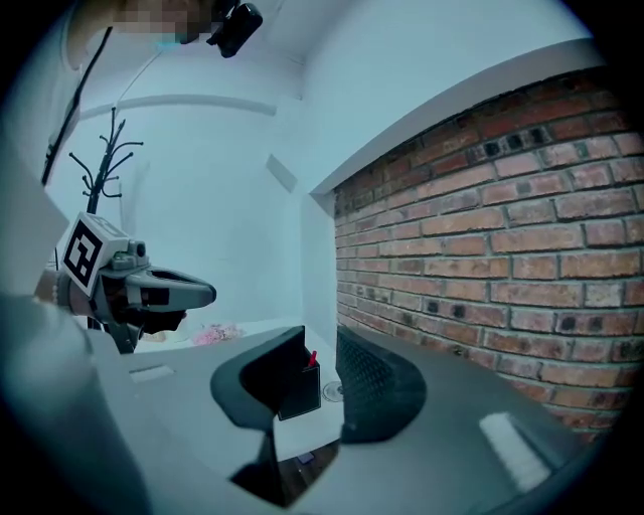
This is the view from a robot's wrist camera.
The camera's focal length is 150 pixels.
[request] Guess how far the surface at (202,222) is from the lens. Reply in plain English.
[reply] About 64.7 cm from the camera.
[request] Which one is less deep in the scene, the surface at (253,260) or the point at (313,357)? Reply in plain English.
[reply] I'd say the point at (313,357).
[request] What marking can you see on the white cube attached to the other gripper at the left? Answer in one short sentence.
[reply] It has a black and white square fiducial marker printed on it.
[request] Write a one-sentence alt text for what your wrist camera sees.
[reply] A fisheye view past dark gripper jaws shows a white room with a brick wall on the right and a second gripper on the left.
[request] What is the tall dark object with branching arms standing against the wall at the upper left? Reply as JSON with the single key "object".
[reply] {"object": "coat rack"}
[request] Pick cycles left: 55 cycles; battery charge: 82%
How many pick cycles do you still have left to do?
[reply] 55 cycles
[request] How far back from the lens is the surface at (259,265)? Reply in plain English.
[reply] The camera is 75.8 cm from the surface at (259,265).
